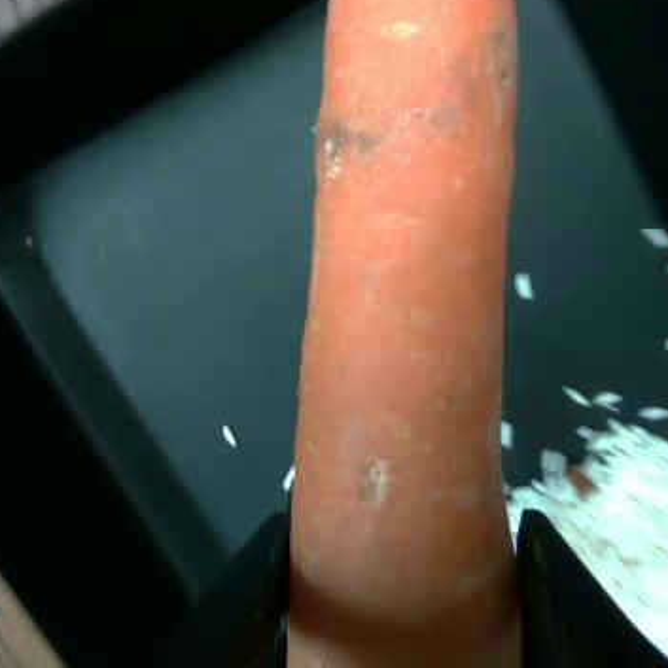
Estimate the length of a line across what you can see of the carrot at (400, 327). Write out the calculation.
Physical span ≈ 2.5 cm
Edge pixels: (305, 327), (502, 327)
Span in pixels = 502 - 305 = 197 px
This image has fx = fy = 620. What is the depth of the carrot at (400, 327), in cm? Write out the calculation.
Distance = focal length * physical span / span in pixels = 620 * 2.5 / 197 = 7.9 cm
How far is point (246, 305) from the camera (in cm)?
16.7
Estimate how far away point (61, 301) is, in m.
0.17
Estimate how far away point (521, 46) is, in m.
0.16
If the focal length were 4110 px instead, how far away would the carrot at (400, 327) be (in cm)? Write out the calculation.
Distance = focal length * physical span / span in pixels = 4110 * 2.5 / 197 = 52.2 cm
